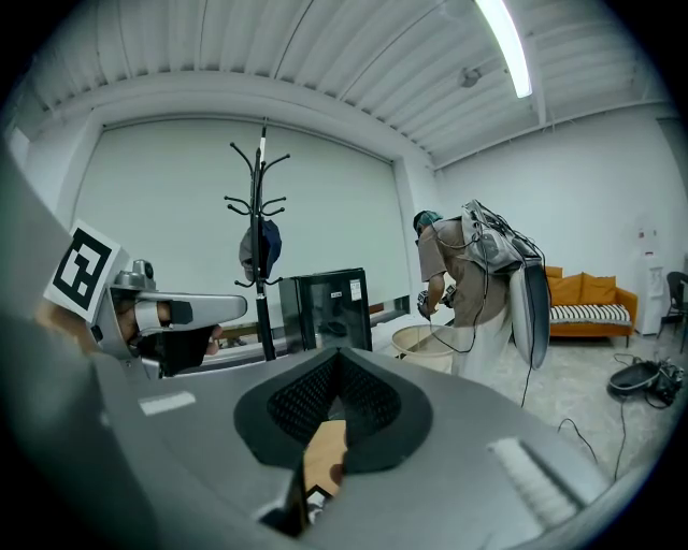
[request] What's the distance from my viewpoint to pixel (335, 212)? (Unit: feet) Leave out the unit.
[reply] 5
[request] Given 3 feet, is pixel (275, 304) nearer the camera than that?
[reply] No.
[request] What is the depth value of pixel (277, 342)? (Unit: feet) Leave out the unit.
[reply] 4
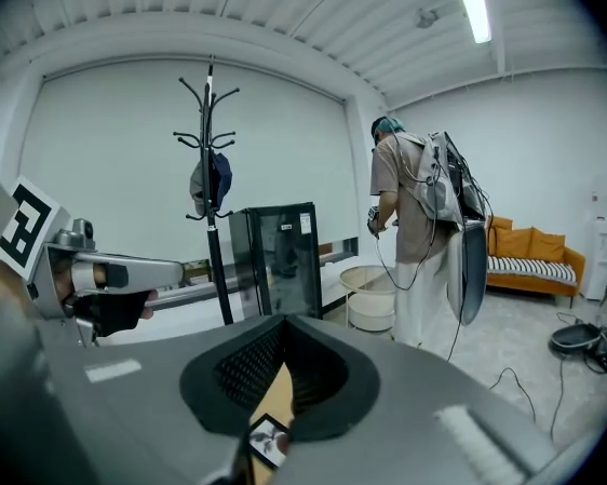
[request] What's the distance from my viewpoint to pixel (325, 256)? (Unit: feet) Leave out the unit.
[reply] 7
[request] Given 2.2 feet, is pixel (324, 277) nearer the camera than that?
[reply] No.
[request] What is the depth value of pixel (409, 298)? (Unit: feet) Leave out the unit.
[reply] 3
